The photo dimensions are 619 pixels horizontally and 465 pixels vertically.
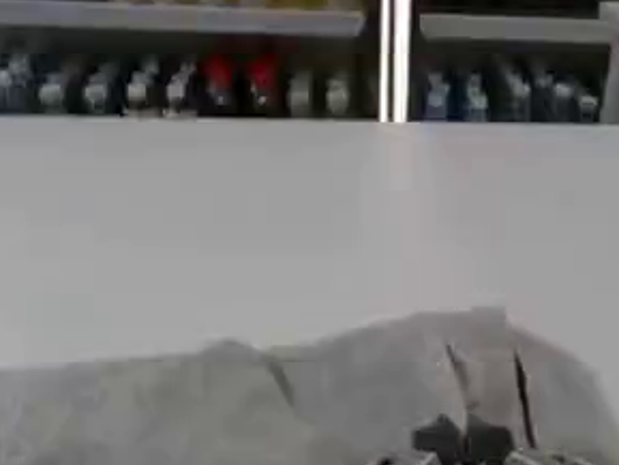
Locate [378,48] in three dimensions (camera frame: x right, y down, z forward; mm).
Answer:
(118, -306, 1209)

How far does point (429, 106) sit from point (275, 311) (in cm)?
104.6

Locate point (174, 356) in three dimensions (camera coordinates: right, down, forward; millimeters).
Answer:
(-56, 53, 311)

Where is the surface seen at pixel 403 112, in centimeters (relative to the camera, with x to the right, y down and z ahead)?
(16.5, -20.6, 123.3)

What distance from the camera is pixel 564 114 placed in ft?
4.358

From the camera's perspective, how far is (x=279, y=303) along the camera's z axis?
1.166ft

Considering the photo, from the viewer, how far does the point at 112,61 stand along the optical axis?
1503mm

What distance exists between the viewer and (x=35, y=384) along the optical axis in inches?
11.81

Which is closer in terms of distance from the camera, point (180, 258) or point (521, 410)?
point (521, 410)

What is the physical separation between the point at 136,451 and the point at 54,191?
253mm

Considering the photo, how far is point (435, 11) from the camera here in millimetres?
1250

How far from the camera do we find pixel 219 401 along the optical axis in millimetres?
281

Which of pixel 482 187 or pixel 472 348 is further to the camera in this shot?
pixel 482 187

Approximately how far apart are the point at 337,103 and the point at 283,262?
996mm

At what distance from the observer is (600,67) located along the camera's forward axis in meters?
1.434

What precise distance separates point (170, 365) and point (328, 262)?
0.115 meters

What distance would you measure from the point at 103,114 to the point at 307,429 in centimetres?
120.3

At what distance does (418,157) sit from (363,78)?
92.4cm

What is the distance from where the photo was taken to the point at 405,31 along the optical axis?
3.832ft

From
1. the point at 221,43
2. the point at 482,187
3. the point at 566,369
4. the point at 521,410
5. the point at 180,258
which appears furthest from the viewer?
the point at 221,43

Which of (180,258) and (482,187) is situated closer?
(180,258)

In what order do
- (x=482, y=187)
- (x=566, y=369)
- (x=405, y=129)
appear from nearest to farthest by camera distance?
(x=566, y=369) → (x=482, y=187) → (x=405, y=129)

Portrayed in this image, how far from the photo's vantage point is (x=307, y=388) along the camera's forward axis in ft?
0.945
